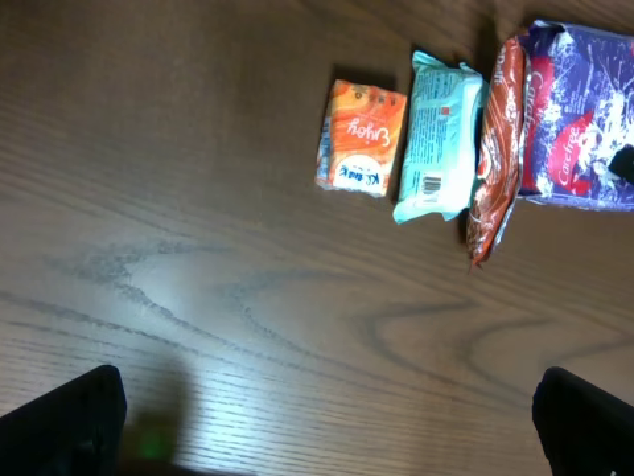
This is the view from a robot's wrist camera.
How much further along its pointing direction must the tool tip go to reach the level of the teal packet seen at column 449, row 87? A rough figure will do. 249 mm
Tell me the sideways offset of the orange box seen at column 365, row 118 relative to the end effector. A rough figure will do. 26 mm right
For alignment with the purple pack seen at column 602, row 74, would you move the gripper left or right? right
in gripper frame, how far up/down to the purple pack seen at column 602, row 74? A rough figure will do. 44 mm up
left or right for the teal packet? right
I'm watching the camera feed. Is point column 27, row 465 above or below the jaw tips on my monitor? below
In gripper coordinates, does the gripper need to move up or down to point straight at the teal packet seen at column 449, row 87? up
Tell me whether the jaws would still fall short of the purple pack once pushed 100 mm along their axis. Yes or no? yes
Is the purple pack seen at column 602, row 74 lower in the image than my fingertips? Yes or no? no
